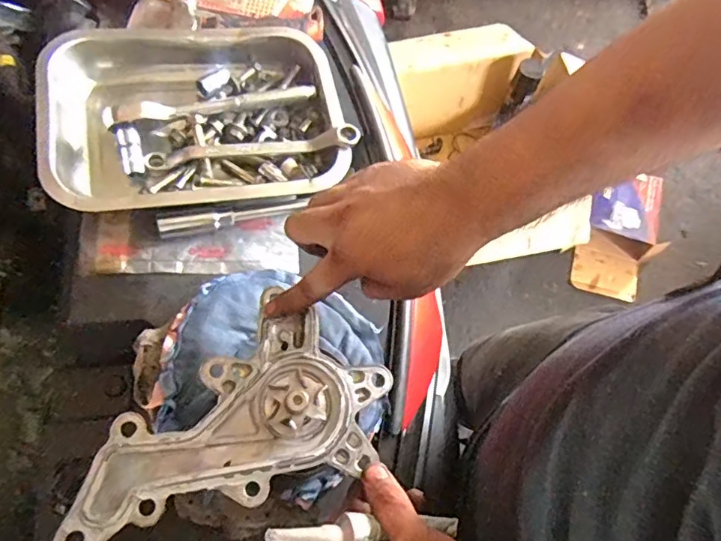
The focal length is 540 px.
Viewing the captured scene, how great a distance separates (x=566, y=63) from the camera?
136.1cm

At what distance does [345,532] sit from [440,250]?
0.584 feet

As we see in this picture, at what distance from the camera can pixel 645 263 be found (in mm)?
1439

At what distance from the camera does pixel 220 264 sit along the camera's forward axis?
46.8 cm

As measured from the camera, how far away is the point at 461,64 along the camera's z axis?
4.380 ft

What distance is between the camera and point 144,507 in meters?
0.34

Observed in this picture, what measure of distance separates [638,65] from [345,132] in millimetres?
267

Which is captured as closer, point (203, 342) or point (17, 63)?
point (203, 342)

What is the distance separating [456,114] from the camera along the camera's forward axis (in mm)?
1478

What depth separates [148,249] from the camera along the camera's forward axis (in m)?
0.46

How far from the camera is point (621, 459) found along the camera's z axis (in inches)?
9.69

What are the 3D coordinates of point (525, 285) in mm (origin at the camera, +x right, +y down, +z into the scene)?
(436, 39, 1428)

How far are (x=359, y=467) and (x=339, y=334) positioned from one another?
0.12 m

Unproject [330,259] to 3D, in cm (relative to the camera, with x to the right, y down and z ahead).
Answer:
(-1.8, -0.7, 33.4)

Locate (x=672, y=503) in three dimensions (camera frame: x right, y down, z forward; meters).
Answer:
(0.126, 0.094, 0.218)

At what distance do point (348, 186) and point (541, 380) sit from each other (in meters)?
0.18

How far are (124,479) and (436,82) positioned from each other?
1.24 metres

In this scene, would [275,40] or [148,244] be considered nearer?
[148,244]

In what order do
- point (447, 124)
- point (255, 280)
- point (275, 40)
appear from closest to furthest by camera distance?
point (255, 280)
point (275, 40)
point (447, 124)

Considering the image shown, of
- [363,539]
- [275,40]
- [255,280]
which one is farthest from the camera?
[275,40]

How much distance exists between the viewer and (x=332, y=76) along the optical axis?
0.54 m

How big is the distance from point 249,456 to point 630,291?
4.392 feet

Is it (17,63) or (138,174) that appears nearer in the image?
(138,174)
